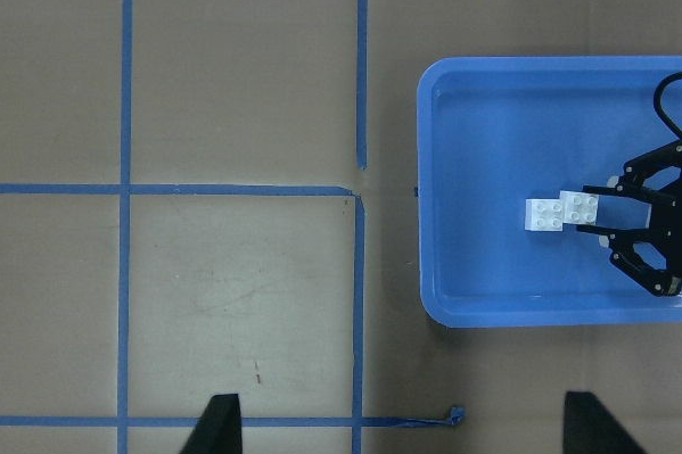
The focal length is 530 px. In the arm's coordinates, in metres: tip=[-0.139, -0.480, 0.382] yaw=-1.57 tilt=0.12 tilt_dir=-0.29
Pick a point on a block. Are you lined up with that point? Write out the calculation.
Block: pixel (544, 213)
Where the gripper would land: (364, 266)
Gap right in the image ≈ 0.181 m
Gap up in the image ≈ 0.053 m
Image right, in the arm's axes = (cos(yaw), sin(yaw)) = (cos(-1.57), sin(-1.57)) = (0.001, -1.000)
Image up, in the arm's axes = (-sin(yaw), cos(yaw)) = (1.000, 0.001)
Move = gap right × image right + gap up × image up = 0.181 × (0.001, -1.000) + 0.053 × (1.000, 0.001) = (0.053, -0.181) m
Goal = tip + move = (-0.139, -0.480) + (0.053, -0.181) = (-0.086, -0.661) m
Length of the move = √(0.053² + (-0.181)²) = 0.189 m
Lined up (within 0.02 m)? 0.189 ≥ 0.02, so no
